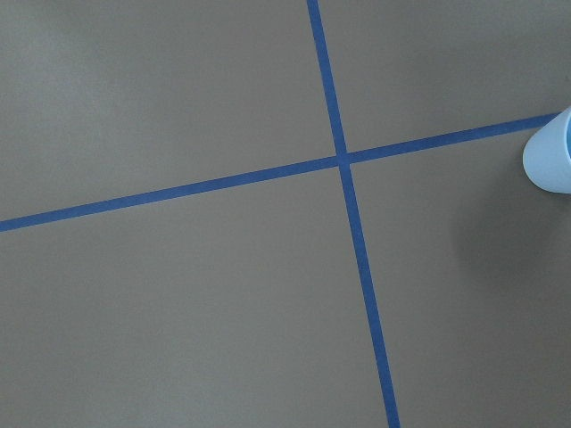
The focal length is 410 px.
Prompt: Give me the range from the camera to the point at (507,153). [metres] A rough figure will do.
Response: Roughly 0.36 m.

Prompt: What is the Euclidean distance between the point at (500,18) and the point at (344,150), in metres? A rough figure will do.
Response: They're about 0.18 m apart.

Prompt: What is the depth value of the point at (500,18), in metres? A rough figure will do.
Response: Close to 0.37 m.

Prompt: please estimate depth for the point at (482,184)
[metres] A rough figure will do.
Response: 0.36 m from the camera.

